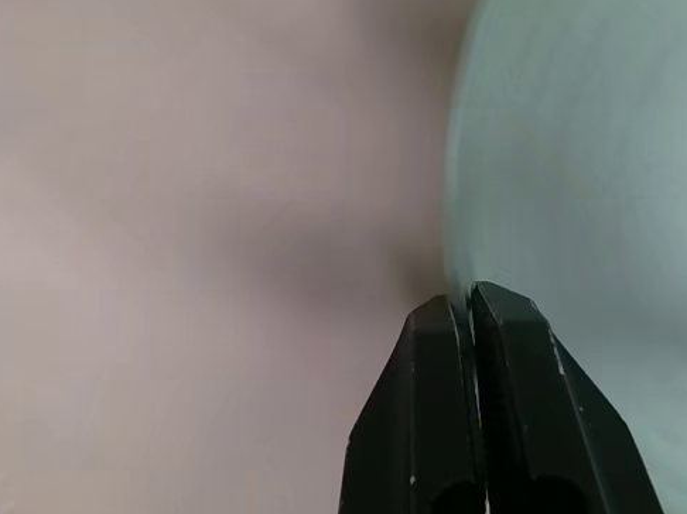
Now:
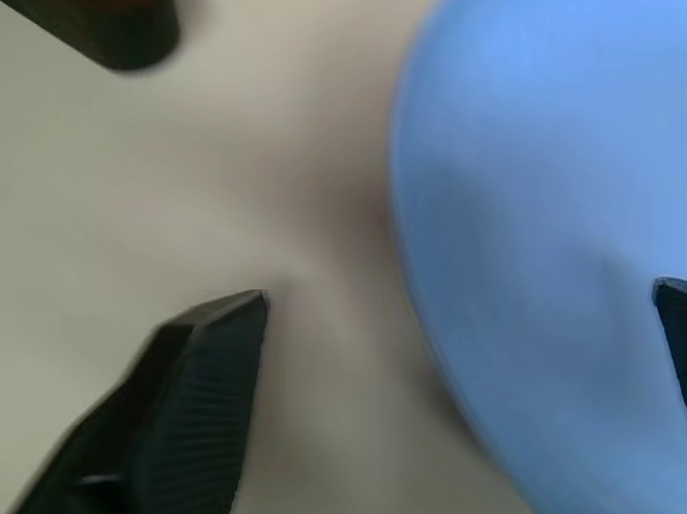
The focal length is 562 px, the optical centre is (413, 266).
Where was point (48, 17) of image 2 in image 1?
out of view
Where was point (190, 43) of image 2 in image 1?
out of view
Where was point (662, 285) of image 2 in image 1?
on the gripper
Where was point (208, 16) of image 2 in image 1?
out of view
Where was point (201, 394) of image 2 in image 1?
on the gripper
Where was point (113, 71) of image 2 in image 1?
out of view
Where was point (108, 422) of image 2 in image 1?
on the gripper
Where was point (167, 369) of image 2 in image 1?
on the gripper
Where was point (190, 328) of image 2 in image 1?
on the gripper
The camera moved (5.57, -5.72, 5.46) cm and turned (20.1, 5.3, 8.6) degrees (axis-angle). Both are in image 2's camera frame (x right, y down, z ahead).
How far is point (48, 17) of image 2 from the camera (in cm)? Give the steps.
In image 1: out of view, so can't triangulate
Estimated depth ≈ 12.4 cm
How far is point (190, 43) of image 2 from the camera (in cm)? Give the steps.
In image 1: out of view, so can't triangulate
Estimated depth ≈ 13.6 cm
